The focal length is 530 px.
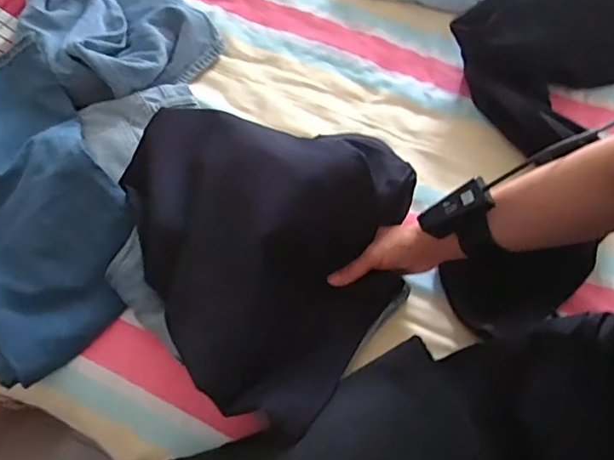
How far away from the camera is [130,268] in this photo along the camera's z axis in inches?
22.76

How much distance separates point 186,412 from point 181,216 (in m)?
0.203

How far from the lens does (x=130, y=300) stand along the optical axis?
1.919 ft

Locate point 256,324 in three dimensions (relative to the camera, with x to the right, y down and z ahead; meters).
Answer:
(-0.049, 0.093, 0.536)

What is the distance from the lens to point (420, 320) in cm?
60.0

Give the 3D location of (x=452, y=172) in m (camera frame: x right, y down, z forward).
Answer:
(0.199, -0.079, 0.713)

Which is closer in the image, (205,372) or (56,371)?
(205,372)

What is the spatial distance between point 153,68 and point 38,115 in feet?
0.521

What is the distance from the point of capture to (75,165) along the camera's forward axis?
0.602 meters

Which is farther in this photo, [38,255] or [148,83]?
[148,83]

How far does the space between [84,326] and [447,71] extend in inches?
24.39

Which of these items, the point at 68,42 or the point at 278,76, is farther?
the point at 278,76

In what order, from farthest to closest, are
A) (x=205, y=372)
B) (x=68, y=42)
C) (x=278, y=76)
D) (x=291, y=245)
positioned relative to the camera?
(x=278, y=76), (x=68, y=42), (x=291, y=245), (x=205, y=372)

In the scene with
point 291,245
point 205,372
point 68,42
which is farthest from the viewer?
point 68,42

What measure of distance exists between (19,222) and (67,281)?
0.081 m

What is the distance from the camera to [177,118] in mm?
664

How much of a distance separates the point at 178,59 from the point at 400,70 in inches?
13.45

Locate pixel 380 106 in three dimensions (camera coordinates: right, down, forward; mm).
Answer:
(110, -184, 785)

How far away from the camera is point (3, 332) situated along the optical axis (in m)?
0.573

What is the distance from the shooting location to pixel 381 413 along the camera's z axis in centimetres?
47.2

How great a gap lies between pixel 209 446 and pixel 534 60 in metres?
0.639

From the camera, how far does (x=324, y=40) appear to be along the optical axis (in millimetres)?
852

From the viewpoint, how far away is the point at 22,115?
27.96 inches
